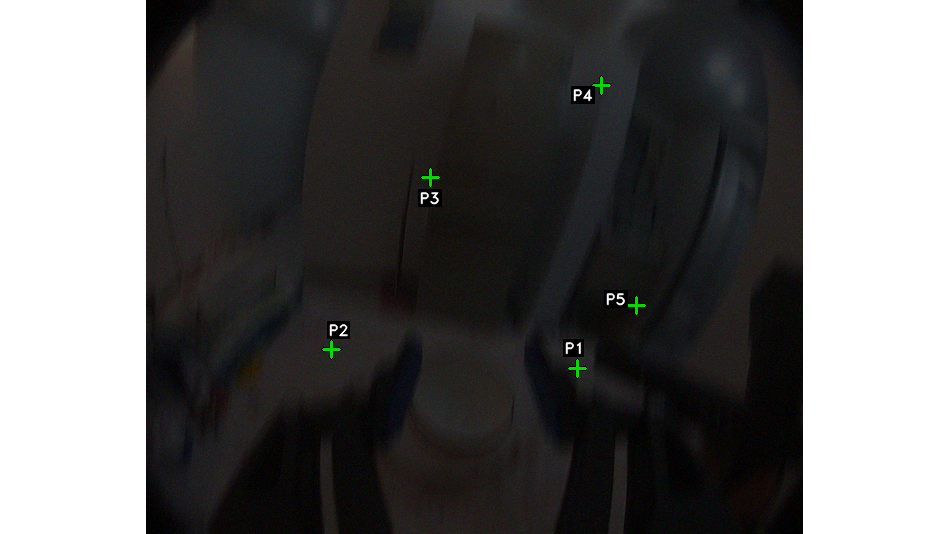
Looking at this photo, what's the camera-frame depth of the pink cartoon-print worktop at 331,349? 37.7cm
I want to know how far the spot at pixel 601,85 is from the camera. 100.6cm
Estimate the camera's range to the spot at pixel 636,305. 202.9cm
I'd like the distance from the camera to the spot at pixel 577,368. 48.7cm
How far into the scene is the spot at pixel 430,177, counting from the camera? 148.7cm
